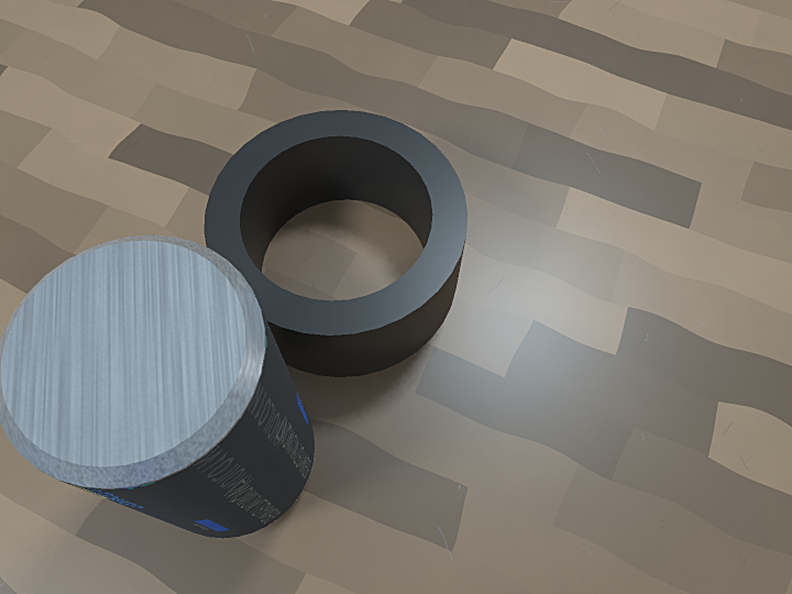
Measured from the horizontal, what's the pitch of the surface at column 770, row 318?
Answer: 0 deg
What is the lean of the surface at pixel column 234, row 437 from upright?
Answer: 0 deg
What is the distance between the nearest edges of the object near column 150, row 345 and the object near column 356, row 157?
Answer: 0.9 cm
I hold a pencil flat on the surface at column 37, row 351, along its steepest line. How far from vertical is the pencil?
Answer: 90 deg
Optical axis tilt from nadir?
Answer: 25 deg
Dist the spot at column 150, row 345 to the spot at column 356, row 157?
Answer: 15.6 cm
